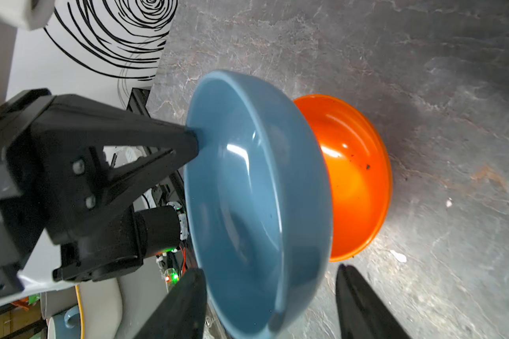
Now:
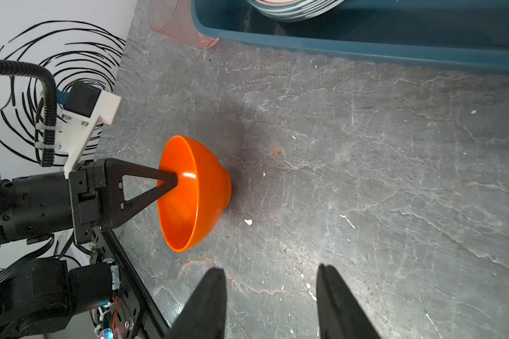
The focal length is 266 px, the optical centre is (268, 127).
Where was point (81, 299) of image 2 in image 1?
[150, 245]
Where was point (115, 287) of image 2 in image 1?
[182, 237]
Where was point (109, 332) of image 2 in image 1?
[173, 272]
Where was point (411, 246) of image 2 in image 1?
out of view
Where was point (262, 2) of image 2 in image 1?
out of view
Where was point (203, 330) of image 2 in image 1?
on the gripper
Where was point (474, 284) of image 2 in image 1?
out of view
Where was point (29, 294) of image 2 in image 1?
[99, 245]
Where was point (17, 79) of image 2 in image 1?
out of view
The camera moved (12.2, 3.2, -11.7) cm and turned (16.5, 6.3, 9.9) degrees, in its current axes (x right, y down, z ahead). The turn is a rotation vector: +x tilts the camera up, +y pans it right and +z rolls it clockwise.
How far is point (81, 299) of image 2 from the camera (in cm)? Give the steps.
Match in image 1: (150, 245)
Lens distortion: small, but non-square pixels can throw off triangulation
Depth by eye ≈ 39.5 cm
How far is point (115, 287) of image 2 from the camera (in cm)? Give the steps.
Match in image 1: (182, 237)
Lens distortion: small, but non-square pixels can throw off triangulation
Depth by eye ≈ 42.9 cm
